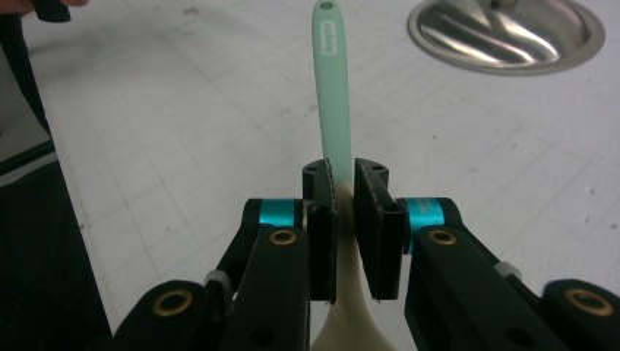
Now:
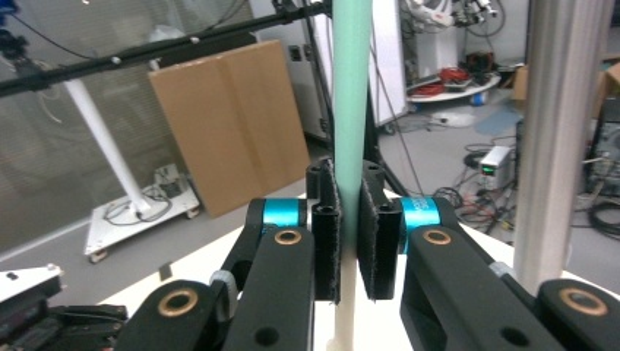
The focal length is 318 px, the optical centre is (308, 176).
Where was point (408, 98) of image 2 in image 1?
out of view
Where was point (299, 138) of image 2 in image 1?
out of view
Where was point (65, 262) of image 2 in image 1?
out of view
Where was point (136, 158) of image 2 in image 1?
out of view
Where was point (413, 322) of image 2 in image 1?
on the gripper
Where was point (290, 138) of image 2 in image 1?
out of view
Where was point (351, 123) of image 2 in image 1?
moved
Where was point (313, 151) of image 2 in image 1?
out of view
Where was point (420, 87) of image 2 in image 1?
out of view
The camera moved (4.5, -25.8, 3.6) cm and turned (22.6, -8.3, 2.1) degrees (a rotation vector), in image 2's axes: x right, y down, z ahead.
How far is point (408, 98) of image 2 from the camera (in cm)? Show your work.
In image 1: out of view, so can't triangulate
Estimated depth: about 283.4 cm
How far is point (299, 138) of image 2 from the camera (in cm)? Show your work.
In image 1: out of view, so can't triangulate
Estimated depth: about 218.5 cm
